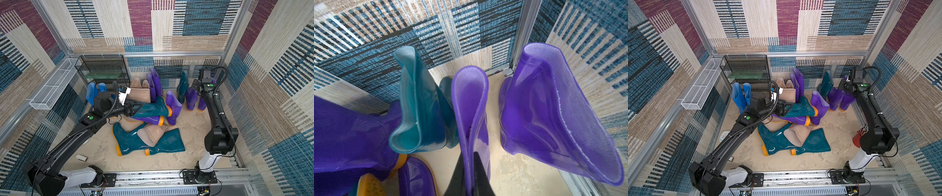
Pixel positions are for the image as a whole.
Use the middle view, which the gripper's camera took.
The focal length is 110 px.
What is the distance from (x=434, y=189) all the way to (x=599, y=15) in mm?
518

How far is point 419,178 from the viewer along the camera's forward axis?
32.0 cm

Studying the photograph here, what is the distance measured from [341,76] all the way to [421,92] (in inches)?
12.92

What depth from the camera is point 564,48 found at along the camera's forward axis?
268mm

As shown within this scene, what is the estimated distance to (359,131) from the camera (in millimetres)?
268

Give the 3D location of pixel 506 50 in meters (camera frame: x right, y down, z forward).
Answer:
(0.147, -0.172, 0.437)

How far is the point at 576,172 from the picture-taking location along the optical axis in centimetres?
12.7

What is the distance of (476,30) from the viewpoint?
33.5 centimetres

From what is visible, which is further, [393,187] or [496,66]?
[496,66]

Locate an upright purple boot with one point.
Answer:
(472, 104)

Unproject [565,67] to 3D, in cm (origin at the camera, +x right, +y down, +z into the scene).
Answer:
(11.8, -3.4, 13.5)

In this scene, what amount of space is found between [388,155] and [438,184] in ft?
0.56

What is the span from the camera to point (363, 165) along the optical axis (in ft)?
0.84

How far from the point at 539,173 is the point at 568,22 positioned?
14.43 inches

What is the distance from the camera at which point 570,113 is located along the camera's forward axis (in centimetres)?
12.3

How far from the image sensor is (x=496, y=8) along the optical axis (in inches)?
11.82

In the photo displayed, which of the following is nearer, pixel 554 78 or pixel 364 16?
pixel 554 78

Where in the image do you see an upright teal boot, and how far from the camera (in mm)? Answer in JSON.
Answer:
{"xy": [419, 110], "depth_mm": 154}

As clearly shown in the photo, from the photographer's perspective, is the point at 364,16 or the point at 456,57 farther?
the point at 456,57
